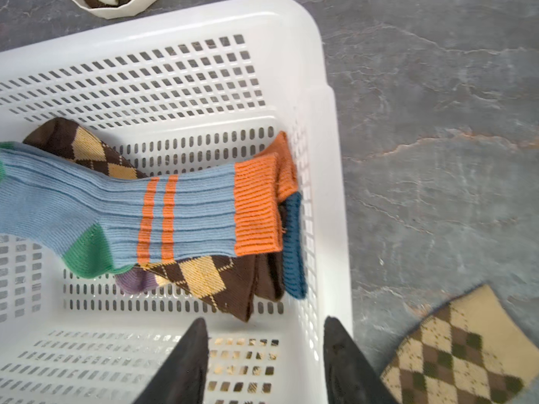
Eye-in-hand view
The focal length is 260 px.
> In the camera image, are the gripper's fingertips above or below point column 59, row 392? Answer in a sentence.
The gripper's fingertips appear above point column 59, row 392 in the camera image.
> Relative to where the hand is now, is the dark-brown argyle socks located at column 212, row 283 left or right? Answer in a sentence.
To grasp the dark-brown argyle socks located at column 212, row 283, the jaws have to slide left.
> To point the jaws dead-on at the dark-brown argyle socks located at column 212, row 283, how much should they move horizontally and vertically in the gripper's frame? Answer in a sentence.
In gripper coordinates, pointing the fingers straight at the dark-brown argyle socks located at column 212, row 283 calls for a shift of 4.5 cm to the left and 7.8 cm down.
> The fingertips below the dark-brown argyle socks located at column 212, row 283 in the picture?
Yes.
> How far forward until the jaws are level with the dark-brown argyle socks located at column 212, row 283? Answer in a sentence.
The fingertips would draw level with the dark-brown argyle socks located at column 212, row 283 after a forward move of 10.1 cm.
